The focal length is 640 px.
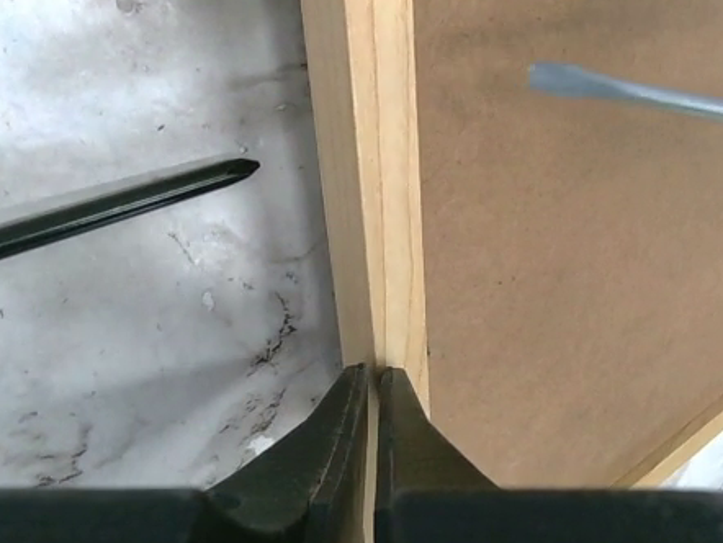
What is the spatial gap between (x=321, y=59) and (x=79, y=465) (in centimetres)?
10.1

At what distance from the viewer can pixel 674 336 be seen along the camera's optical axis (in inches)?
10.07

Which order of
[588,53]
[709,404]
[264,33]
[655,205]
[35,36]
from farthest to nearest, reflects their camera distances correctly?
1. [709,404]
2. [655,205]
3. [588,53]
4. [264,33]
5. [35,36]

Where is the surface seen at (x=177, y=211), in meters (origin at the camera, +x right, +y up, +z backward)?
(-0.039, 0.013, -0.141)

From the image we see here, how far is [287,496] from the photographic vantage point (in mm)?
77

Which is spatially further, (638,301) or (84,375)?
(638,301)

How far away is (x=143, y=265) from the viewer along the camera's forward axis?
140 mm

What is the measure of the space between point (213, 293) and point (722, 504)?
13.0 centimetres

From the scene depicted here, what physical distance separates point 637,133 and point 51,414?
183 mm

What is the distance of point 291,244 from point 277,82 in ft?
0.124

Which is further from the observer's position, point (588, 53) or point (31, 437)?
point (588, 53)

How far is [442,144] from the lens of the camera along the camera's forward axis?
15.7 cm

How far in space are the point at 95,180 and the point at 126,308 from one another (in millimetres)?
27

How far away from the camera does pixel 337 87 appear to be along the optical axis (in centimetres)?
13.2

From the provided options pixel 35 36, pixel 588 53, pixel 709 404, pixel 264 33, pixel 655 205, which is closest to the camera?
pixel 35 36

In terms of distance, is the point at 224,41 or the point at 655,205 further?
the point at 655,205

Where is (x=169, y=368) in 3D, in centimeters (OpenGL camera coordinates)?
(-4.4, -2.2, -14.8)

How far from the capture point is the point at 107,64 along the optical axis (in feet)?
0.418

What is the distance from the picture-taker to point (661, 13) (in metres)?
0.192

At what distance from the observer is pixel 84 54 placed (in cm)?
12.5

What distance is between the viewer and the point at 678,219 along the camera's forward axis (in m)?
0.229

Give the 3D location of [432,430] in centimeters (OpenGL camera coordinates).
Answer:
(1.2, -2.6, -10.2)

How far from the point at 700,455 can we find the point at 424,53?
0.960 ft
